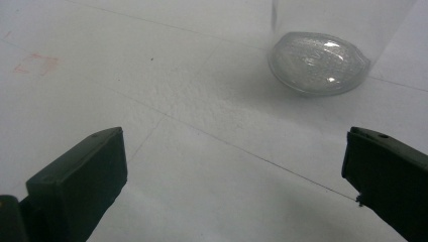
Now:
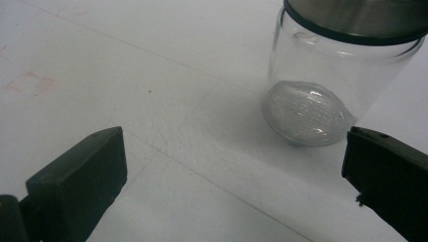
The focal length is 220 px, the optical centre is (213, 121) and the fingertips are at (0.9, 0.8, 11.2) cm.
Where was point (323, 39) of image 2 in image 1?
out of view
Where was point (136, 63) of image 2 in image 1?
[136, 33]
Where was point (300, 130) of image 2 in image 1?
[311, 81]
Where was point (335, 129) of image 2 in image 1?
[349, 75]
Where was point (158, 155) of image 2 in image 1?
[165, 119]
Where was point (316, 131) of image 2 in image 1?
[328, 80]
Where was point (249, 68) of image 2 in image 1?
[253, 24]
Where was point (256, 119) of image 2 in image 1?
[264, 74]
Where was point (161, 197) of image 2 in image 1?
[170, 157]
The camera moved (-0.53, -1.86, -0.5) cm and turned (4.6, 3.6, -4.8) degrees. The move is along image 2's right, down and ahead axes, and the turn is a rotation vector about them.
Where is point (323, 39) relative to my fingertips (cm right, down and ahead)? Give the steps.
Same point in image 1: out of view, so can't triangulate
Estimated depth ≈ 14.7 cm
Right of the camera ≈ 7.5 cm
Down from the camera ≈ -5.6 cm
Offset = (right, down, depth) - fingertips = (7.5, -5.6, 14.7) - (0.9, 0.8, 11.2) = (6.6, -6.4, 3.5) cm
Between the fingers? no
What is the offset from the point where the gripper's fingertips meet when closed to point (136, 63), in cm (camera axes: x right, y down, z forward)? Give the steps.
Same point in image 1: (136, 33)
Lens distortion: small
Corrected for the turn = (136, 33) rotated by (-4.6, -3.6, 4.8) degrees = (130, 45)
Parallax in y = 45 - 63 = -18 px
Pixels from centre = 45 - 121 = -76 px
Depth = (focal length · move down - pixels from centre · move ahead) / parallax = (220 · (-1.86) - (-76) · (-0.5)) / (-18) = (-409.2 - 38) / (-18) = -447.2 / (-18) = 24.8 cm
Right of the camera ≈ -8.7 cm
Down from the camera ≈ -6.7 cm
Offset = (right, down, depth) - fingertips = (-8.7, -6.7, 24.8) - (0.9, 0.8, 11.2) = (-9.6, -7.5, 13.6) cm
Between the fingers? no
